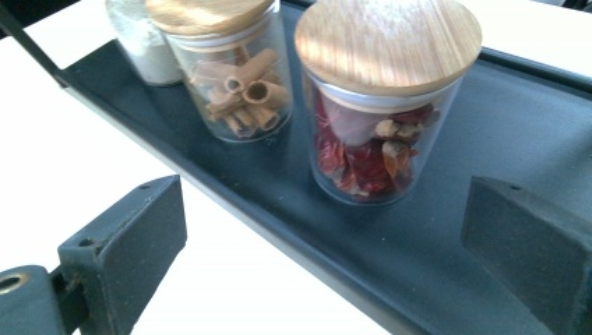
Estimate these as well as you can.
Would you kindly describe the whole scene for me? Three clear jars stand in a row on a dark tray, which rests on a bright white surface. One holds dried red pieces, one holds brown rolled sticks, and one at the edge of the view holds something white. Dark gripper jaws reach in from both sides at the bottom.
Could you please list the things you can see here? Glass jars, wooden lids, dark tray, gripper jaws
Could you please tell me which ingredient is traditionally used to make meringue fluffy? Whipped egg whites
Can you tell how far the white jar at column 143, row 42 is from the camera? Answer in meters. 0.213
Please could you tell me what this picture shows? It shows a gripper's view of clear jars of dried ingredients and a white substance on a dark tray.
